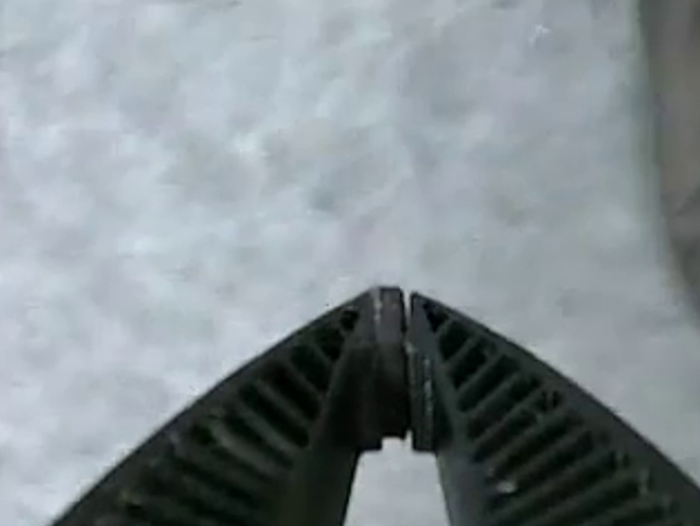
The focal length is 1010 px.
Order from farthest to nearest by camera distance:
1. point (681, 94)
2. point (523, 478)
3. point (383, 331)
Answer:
point (681, 94) > point (383, 331) > point (523, 478)

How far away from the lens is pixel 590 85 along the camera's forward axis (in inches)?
9.80

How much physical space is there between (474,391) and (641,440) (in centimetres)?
2.0

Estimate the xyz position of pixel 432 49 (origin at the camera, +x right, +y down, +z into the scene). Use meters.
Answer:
(0.020, -0.053, 0.249)

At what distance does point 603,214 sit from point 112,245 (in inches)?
4.94

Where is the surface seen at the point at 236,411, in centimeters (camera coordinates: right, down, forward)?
(-1.1, 1.5, 10.8)

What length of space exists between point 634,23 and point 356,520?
0.487ft

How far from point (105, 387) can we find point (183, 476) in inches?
7.13

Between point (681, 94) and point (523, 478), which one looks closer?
point (523, 478)

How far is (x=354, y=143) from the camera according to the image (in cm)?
25.5

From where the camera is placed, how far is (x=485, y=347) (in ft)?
0.393

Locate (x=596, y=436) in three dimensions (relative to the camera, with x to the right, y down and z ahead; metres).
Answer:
(0.024, 0.017, 0.101)

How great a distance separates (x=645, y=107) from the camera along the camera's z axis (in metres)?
0.249

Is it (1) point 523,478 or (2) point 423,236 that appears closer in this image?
(1) point 523,478

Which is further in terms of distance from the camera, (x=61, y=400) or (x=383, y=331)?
(x=61, y=400)

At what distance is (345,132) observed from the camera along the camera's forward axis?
25.5 centimetres

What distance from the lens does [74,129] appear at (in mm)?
259

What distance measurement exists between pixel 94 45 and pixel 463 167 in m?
0.097

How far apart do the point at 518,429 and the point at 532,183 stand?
0.516ft

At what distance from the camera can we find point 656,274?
10.15 inches

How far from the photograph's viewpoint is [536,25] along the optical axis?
0.247 m

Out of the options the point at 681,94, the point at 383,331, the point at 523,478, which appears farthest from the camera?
the point at 681,94

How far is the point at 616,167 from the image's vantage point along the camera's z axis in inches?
9.95
